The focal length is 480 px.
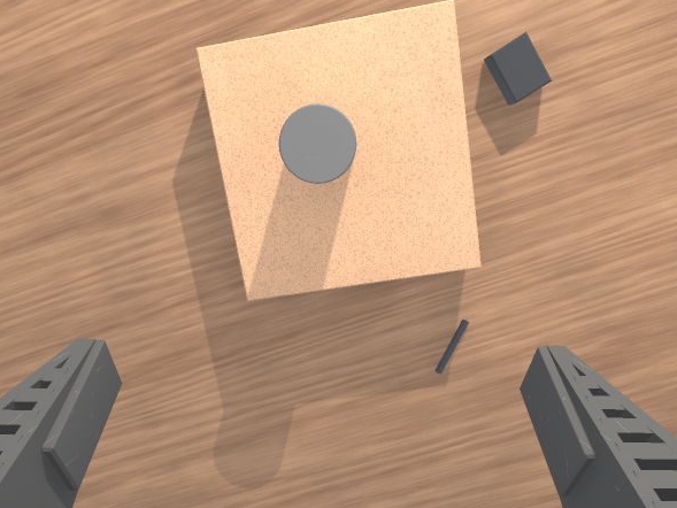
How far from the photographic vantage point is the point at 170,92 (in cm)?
26.6

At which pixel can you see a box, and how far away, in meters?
(391, 172), 0.242 meters

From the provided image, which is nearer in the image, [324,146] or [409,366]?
[324,146]

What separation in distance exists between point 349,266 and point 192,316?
0.109 m

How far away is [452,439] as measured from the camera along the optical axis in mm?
305

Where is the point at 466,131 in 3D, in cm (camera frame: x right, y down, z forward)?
(6.3, -6.0, 23.6)

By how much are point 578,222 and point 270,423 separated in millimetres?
223

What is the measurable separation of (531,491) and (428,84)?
10.27 inches

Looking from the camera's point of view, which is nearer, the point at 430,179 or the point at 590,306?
the point at 430,179

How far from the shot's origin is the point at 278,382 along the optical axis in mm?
301

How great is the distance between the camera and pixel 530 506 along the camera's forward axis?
313 mm

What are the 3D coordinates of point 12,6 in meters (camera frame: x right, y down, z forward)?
(-0.179, -0.136, 0.259)

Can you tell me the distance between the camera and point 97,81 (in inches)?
10.47

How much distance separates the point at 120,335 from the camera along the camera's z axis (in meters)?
0.297

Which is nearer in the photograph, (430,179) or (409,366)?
(430,179)

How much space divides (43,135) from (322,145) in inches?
7.07

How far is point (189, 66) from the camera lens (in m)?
0.263

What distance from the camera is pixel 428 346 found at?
0.293 m

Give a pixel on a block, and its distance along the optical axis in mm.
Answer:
(517,69), 246 mm

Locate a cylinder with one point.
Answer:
(317,144)
